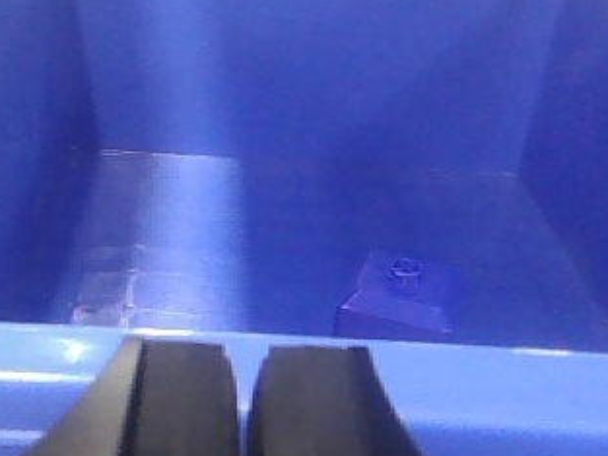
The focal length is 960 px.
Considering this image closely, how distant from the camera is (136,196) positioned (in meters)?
0.590

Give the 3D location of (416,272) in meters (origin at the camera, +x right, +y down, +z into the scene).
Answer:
(0.044, 0.018, 0.386)

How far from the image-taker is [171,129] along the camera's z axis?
2.102 feet

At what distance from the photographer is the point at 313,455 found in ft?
0.316

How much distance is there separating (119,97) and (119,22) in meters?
0.052

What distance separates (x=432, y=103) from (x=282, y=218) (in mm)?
138

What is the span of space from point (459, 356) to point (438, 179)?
46.6cm

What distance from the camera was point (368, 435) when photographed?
0.331 feet

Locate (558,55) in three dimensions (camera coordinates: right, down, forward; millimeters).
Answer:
(159, -109, 613)

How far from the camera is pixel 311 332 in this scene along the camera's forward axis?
1.578 ft

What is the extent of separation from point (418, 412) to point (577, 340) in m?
0.340

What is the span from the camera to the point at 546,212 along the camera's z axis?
2.007 feet

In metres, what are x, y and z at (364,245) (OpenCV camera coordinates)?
(0.035, 0.010, 0.565)

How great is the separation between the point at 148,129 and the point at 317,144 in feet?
0.378

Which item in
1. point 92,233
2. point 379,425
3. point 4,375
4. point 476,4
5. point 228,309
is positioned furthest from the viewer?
point 476,4

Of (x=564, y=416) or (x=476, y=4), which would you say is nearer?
(x=564, y=416)

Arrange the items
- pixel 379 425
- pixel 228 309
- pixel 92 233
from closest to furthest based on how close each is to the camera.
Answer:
1. pixel 379 425
2. pixel 228 309
3. pixel 92 233

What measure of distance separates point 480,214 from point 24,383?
47.4 cm

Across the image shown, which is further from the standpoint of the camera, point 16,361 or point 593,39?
point 593,39

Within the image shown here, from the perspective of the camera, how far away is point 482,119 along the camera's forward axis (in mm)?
650

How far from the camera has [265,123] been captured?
0.642m

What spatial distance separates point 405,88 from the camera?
63.7 centimetres

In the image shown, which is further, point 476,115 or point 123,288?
point 476,115
